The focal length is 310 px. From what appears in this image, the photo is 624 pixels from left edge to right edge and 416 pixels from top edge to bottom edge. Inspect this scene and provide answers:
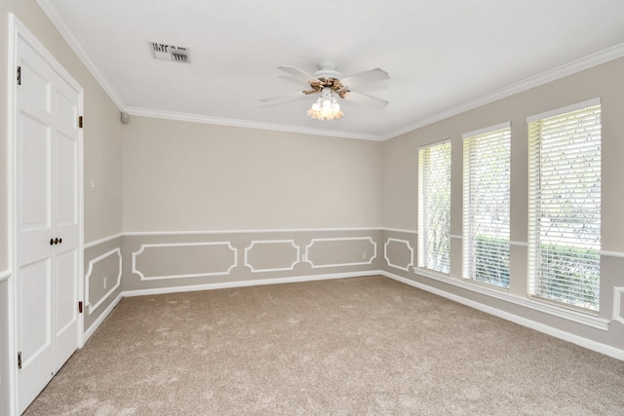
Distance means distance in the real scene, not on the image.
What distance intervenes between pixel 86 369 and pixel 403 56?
364 cm

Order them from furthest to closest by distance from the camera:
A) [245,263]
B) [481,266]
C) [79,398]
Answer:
[245,263]
[481,266]
[79,398]

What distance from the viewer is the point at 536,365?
2.43 meters

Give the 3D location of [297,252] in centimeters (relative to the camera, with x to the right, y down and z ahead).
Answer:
(-24, 76, 517)

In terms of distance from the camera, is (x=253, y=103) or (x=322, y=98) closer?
(x=322, y=98)

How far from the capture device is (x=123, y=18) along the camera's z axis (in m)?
2.22

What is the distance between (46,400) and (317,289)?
10.5 ft

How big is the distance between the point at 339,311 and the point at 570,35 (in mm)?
3357

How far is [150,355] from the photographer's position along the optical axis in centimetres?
257

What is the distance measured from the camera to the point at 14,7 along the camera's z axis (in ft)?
5.60

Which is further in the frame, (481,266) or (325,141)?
(325,141)

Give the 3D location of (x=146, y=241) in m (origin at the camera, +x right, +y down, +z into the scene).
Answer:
(-2.34, 0.47, 4.33)

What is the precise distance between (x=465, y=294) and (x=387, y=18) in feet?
11.1

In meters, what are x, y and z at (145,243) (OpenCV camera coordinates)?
(-2.35, 0.50, 4.33)

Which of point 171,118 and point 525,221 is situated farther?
point 171,118

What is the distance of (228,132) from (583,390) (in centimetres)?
477

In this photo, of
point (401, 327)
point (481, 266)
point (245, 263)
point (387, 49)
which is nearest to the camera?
point (387, 49)

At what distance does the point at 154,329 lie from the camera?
10.2ft

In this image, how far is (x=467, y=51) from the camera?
8.68ft

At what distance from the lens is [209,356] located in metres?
2.55

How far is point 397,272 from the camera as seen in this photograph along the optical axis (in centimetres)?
532

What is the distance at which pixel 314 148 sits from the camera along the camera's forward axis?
208 inches

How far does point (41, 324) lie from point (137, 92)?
2.67m
